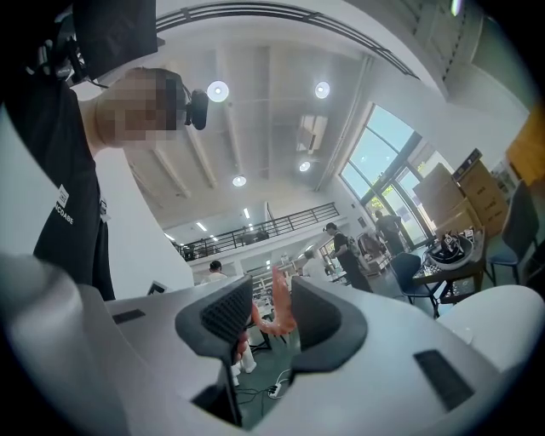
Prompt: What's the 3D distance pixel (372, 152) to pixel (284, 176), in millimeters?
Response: 4049 mm

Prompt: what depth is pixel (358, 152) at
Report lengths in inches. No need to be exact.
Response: 167 in

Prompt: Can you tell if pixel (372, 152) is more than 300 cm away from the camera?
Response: yes

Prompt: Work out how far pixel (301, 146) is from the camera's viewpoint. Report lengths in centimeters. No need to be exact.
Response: 464 cm

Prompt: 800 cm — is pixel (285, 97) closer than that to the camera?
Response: yes

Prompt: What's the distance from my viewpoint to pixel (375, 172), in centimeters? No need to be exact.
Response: 384 cm

